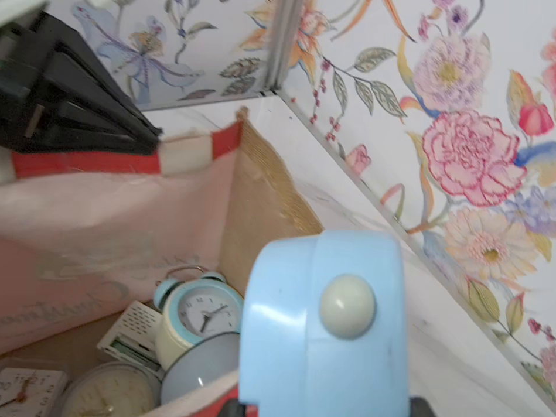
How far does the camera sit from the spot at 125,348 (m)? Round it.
0.41 m
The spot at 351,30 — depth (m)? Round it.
0.66 m
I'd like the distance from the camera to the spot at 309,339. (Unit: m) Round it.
0.08 m
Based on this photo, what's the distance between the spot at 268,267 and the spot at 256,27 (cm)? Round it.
76 cm
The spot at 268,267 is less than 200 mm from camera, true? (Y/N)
Y
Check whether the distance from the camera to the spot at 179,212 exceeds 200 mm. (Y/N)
Y
